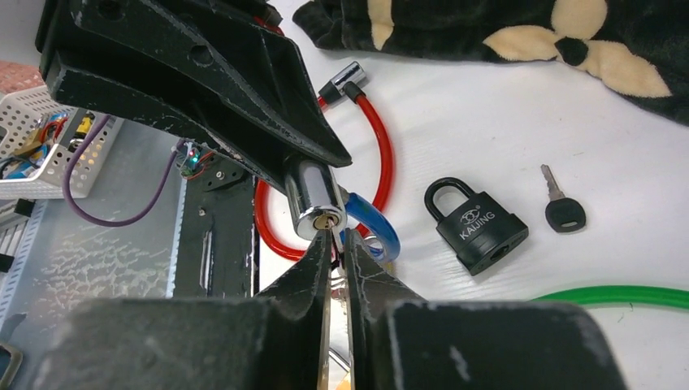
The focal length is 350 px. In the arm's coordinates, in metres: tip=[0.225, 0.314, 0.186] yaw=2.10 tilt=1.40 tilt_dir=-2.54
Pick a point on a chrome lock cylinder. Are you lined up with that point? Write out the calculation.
Chrome lock cylinder: at (313, 204)
Going straight down, the gripper lands at: (423, 309)
Error right in the picture ≈ -0.007 m
Error up in the picture ≈ 0.011 m
Picture right, in the arm's axes = (cos(yaw), sin(yaw)) = (cos(2.10), sin(2.10)) = (-0.505, 0.863)
Picture up, in the arm's axes = (-sin(yaw), cos(yaw)) = (-0.863, -0.505)
Move = error right × picture right + error up × picture up = -0.007 × (-0.505, 0.863) + 0.011 × (-0.863, -0.505) = (-0.006, -0.012) m
Goal = tip + move = (0.225, 0.314) + (-0.006, -0.012) = (0.219, 0.302) m
Distance to move = √((-0.006)² + (-0.012)²) = 0.013 m
Lined up (within 0.02 m)? 0.013 < 0.02, so yes
